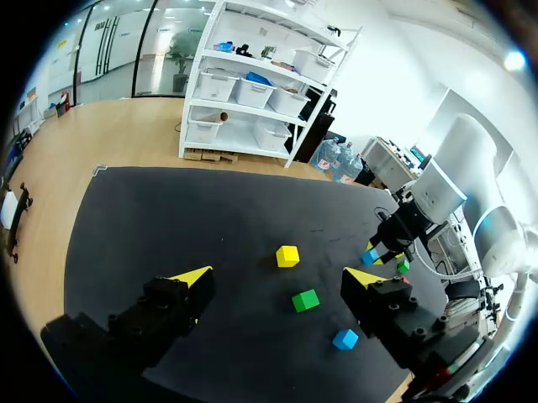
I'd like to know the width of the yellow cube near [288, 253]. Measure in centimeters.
4.0 cm.
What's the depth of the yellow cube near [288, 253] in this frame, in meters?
0.301 m.
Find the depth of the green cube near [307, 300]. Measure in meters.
0.254 m.
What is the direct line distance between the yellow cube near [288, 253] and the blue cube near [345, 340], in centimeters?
19.3 cm.
